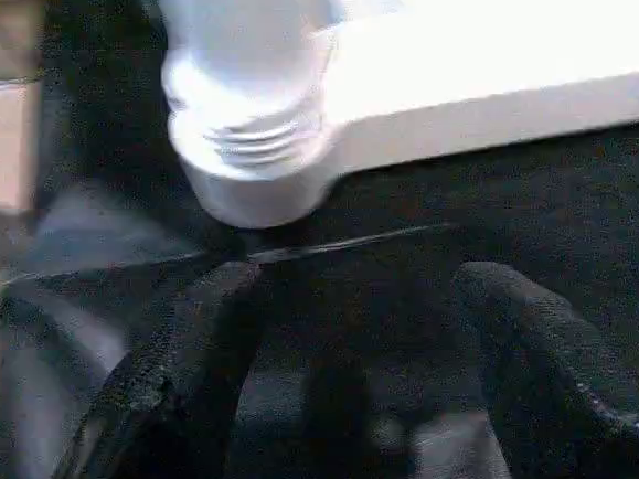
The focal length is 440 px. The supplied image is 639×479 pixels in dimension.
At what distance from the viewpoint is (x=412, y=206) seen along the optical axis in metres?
0.206

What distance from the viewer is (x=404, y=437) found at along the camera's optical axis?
0.161 metres

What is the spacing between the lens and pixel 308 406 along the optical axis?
0.166 metres

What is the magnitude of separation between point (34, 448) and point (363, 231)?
0.510 ft

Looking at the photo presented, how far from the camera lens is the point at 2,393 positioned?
0.166 meters

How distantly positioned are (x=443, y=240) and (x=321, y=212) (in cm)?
5.8

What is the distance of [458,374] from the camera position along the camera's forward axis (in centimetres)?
17.2

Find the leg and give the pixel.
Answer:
(245, 45)

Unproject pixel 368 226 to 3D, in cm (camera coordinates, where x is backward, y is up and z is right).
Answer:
(-20.1, 0.6, 2.2)

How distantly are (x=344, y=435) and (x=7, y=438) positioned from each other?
12.6cm

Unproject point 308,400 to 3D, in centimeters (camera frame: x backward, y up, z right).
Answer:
(-16.7, -6.3, -0.4)

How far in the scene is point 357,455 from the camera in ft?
0.520

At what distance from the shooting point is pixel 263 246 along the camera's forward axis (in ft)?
0.640

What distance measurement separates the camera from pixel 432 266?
0.192 m

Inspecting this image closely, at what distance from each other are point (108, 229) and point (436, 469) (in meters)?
0.171
